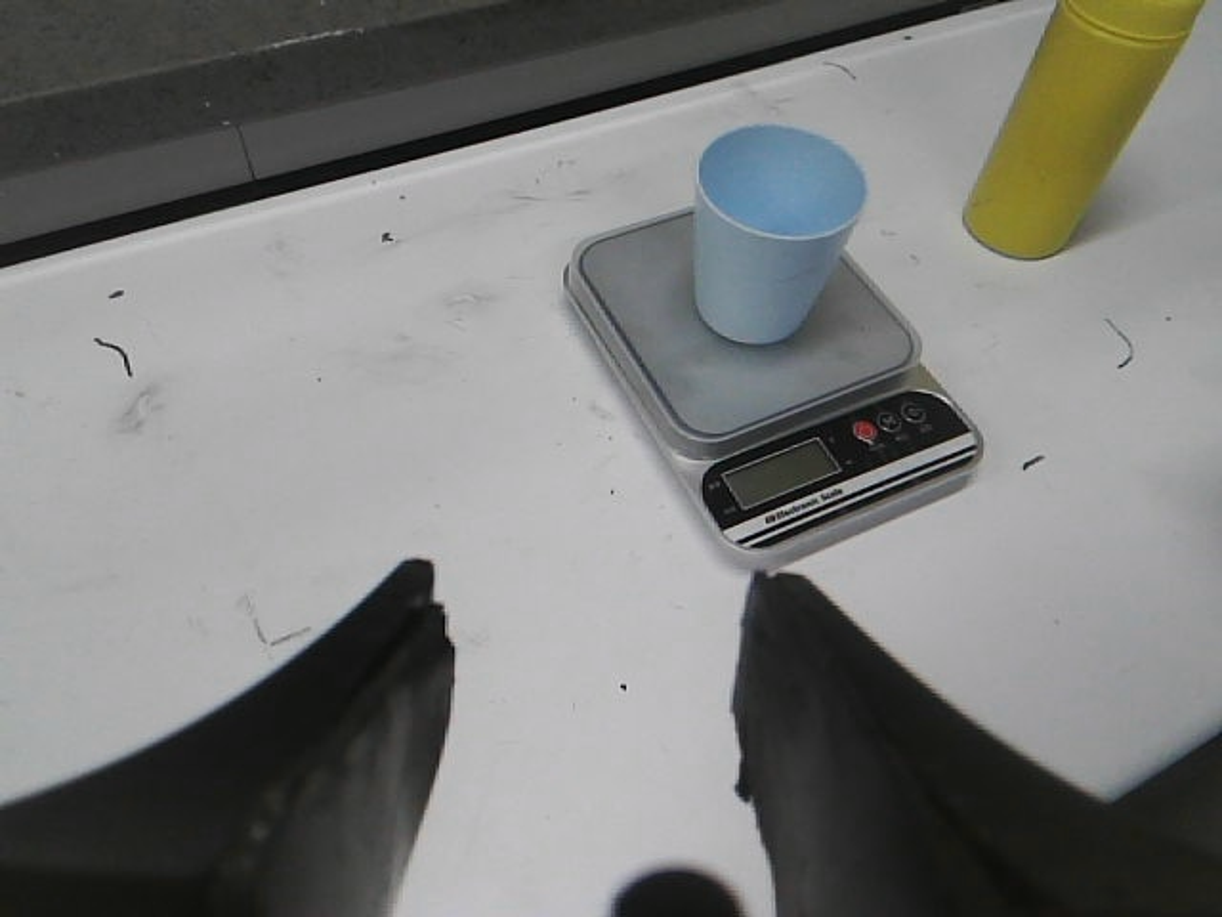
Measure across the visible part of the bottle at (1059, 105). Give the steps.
Real size ≈ 6.0 cm
Endpoints: (1021, 86), (1127, 139)
Apparent size = √((1127 - 1021)² + (139 - 86)²) = 119 px
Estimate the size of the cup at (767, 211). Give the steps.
Real size ≈ 10.0 cm
Endpoints: (714, 330), (805, 130)
Apparent size = √((805 - 714)² + (330 - 130)²) = 220 px
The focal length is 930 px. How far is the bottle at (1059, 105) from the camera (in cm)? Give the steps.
Distance from the camera = focal length × real size / apparent size = 930 × 6.0 / 119 = 46.9 cm
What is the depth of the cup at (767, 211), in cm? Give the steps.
Distance from the camera = focal length × real size / apparent size = 930 × 10.0 / 220 = 42.3 cm
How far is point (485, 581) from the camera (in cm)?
41.8
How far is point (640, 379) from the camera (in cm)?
44.6
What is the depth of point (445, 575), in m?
0.419
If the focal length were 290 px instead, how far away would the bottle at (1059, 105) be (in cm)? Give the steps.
Distance from the camera = focal length × real size / apparent size = 290 × 6.0 / 119 = 14.6 cm
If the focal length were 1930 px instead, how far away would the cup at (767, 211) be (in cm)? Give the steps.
Distance from the camera = focal length × real size / apparent size = 1930 × 10.0 / 220 = 87.7 cm
